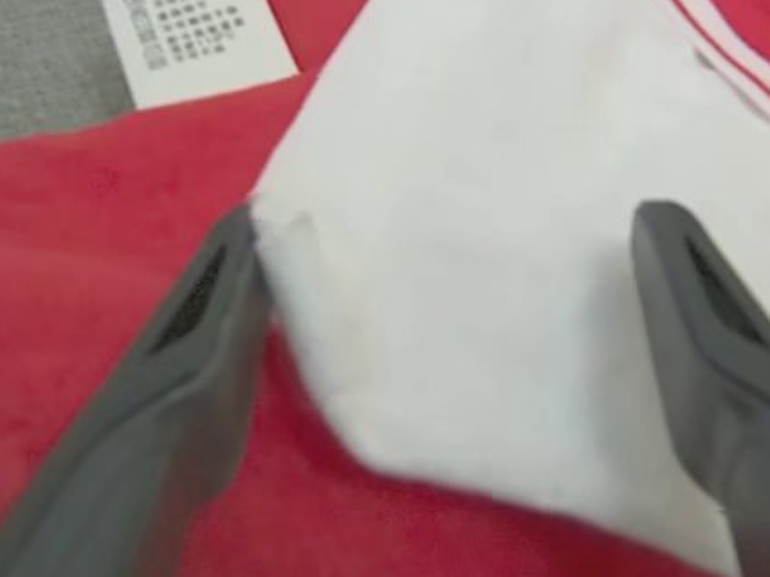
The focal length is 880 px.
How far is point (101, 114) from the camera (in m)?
0.158
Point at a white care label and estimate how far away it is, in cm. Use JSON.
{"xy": [190, 18], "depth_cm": 14.9}
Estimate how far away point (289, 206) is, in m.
0.111
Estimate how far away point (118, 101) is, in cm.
16.1
